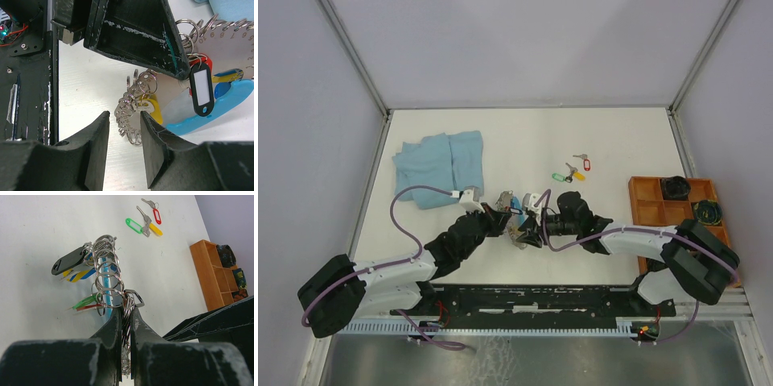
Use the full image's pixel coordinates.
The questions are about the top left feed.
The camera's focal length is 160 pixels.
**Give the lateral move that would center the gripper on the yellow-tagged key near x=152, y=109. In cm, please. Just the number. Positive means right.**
+2.9

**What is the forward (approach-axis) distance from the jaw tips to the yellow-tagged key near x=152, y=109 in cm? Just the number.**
1.0

